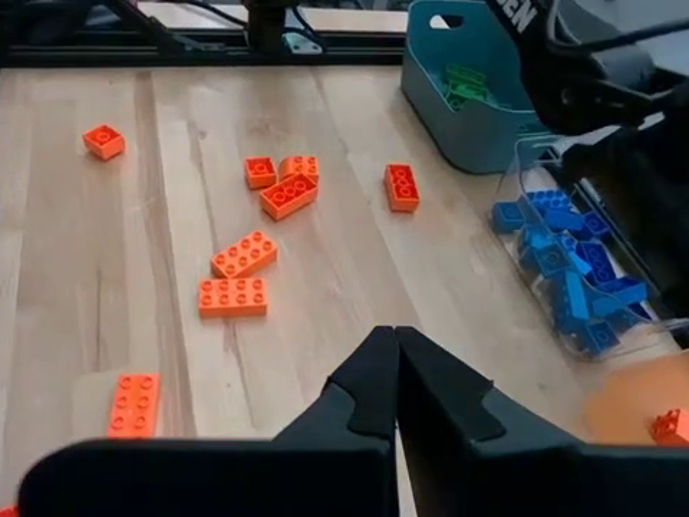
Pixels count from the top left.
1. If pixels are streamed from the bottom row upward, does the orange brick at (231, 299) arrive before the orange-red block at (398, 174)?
yes
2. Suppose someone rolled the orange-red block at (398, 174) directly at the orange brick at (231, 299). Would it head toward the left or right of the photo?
left
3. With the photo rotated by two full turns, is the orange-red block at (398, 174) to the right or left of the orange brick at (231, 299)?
right
